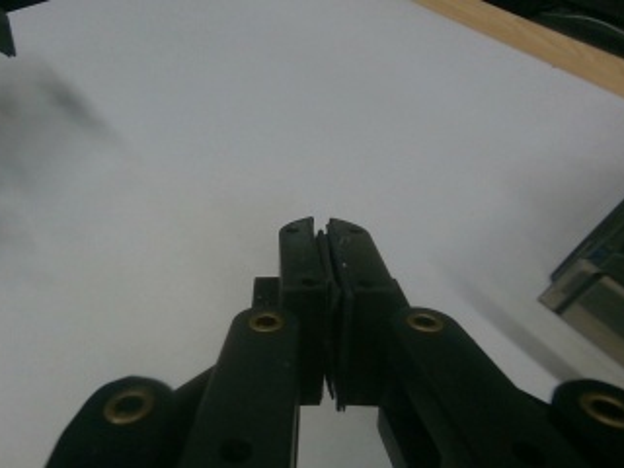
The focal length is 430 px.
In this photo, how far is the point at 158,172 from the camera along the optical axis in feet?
0.93

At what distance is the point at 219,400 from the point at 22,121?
1.128ft

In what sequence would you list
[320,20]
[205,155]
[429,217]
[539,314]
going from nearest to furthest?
[539,314] < [429,217] < [205,155] < [320,20]

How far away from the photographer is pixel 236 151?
0.30 meters

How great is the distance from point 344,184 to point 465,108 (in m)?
0.13

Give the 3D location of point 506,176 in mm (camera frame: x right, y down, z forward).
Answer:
(130, -39, 295)

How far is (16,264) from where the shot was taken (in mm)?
233

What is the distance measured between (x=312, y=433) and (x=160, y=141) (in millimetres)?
221

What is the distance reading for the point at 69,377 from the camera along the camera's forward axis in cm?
19.8

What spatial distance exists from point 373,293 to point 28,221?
0.845ft

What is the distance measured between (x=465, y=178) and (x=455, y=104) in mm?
81

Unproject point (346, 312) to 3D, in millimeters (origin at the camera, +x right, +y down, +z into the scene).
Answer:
(6, 14, 78)

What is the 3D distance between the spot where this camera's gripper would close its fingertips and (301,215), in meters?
0.15

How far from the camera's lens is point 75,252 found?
0.788 ft

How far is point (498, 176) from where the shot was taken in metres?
0.29

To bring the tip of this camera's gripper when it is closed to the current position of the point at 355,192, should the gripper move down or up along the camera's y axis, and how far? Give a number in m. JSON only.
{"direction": "up", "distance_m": 0.034}

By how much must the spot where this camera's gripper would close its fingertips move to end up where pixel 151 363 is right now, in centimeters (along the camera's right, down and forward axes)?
(-8.0, 5.8, 9.2)

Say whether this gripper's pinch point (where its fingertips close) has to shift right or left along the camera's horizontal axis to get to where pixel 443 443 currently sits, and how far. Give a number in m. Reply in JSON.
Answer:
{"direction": "right", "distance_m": 0.016}

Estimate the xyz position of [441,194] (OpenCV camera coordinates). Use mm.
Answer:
(84, -26, 283)

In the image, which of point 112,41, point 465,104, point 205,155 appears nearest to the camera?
point 205,155

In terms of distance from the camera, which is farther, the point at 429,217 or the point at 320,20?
the point at 320,20

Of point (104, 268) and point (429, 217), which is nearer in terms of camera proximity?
point (104, 268)

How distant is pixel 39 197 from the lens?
263 mm

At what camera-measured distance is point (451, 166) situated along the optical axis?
0.30 meters

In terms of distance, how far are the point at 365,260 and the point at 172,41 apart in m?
0.37

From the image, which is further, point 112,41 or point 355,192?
point 112,41

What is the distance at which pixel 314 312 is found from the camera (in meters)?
0.08
